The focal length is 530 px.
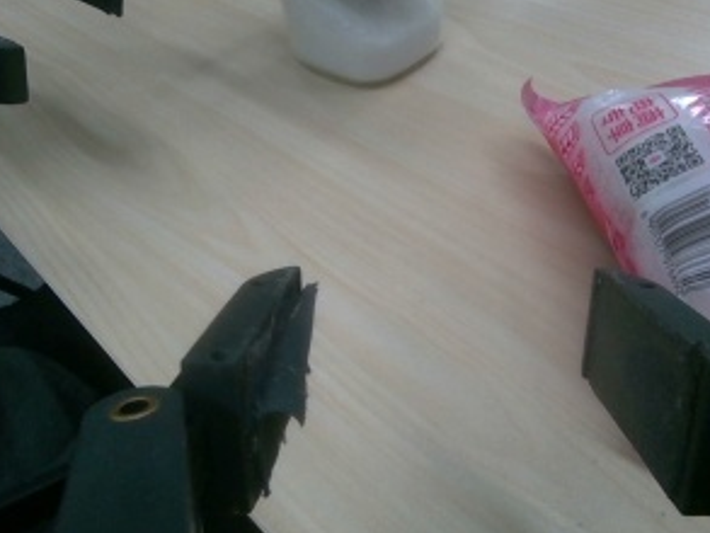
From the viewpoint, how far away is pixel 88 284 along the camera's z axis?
8.29 inches

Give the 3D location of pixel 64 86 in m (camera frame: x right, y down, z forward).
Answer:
(-0.167, -0.104, 0.315)

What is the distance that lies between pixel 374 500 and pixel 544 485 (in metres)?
0.046

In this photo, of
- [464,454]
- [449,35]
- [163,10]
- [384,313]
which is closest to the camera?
[464,454]

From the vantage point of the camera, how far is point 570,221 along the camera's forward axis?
0.650 feet

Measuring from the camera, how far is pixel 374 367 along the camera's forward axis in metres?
0.170

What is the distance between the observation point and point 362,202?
220mm

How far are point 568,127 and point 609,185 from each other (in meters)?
0.040

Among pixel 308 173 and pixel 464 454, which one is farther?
pixel 308 173

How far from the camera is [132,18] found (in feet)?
1.198

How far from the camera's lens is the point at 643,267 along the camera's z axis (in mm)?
144

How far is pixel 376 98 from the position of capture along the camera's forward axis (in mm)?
269

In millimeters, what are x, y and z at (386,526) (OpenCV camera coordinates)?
(9, 69, 139)

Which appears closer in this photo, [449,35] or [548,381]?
[548,381]

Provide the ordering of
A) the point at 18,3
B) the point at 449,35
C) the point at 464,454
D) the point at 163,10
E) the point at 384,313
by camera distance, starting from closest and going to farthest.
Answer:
the point at 464,454 → the point at 384,313 → the point at 449,35 → the point at 163,10 → the point at 18,3

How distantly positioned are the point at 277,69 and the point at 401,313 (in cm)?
18.3

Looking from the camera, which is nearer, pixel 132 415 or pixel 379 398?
pixel 132 415

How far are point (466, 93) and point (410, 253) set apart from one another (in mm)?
110

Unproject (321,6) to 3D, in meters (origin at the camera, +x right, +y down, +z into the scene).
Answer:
(-0.016, -0.124, 0.252)

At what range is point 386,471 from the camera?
148 mm

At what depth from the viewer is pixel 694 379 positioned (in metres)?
0.064

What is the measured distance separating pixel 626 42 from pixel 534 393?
8.75 inches

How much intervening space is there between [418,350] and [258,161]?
125 mm
